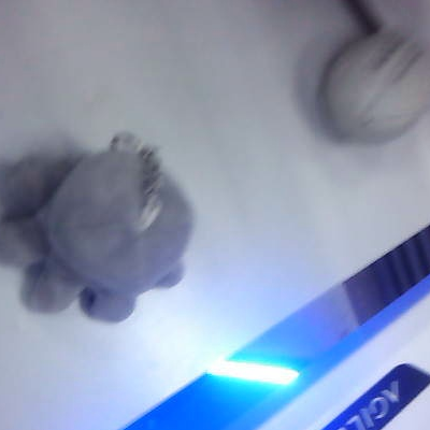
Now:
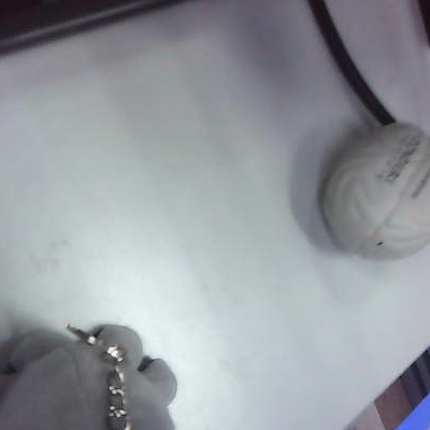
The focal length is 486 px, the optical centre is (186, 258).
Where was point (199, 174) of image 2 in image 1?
[217, 57]
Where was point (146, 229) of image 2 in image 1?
[172, 94]
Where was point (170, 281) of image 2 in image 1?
[190, 139]
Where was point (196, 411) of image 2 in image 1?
[206, 247]
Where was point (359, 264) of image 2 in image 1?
[351, 155]
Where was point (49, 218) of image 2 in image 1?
[97, 72]
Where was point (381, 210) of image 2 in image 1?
[367, 92]
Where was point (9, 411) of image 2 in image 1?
[70, 180]
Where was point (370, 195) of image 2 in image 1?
[359, 80]
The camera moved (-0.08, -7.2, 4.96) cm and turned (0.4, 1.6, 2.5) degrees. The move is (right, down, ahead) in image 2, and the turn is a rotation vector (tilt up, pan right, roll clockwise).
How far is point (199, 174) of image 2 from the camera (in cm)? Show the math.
Match in image 1: (217, 57)
Lens distortion: small
Without the rotation = (217, 57) rotated by (-0.4, -1.6, -2.5) degrees = (195, 60)
Shift in y = 60 - 174 = -114 px
Pixels from centre = 60 - 258 = -198 px
Depth = (focal length × move down - pixels from centre × move ahead) / shift = (486 × (-7.2) - (-198) × 4.96) / (-114) = (-3499.2 - (-982.08)) / (-114) = -2517.12 / (-114) = 22.1 cm
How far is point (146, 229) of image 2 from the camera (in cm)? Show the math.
Match in image 1: (172, 94)
Lens distortion: small
Without the rotation = (172, 94) rotated by (-0.4, -1.6, -2.5) degrees = (151, 99)
Shift in y = 99 - 229 = -130 px
Pixels from centre = 99 - 258 = -159 px
Depth = (focal length × move down - pixels from centre × move ahead) / shift = (486 × (-7.2) - (-159) × 4.96) / (-130) = (-3499.2 - (-788.64)) / (-130) = -2710.56 / (-130) = 20.9 cm
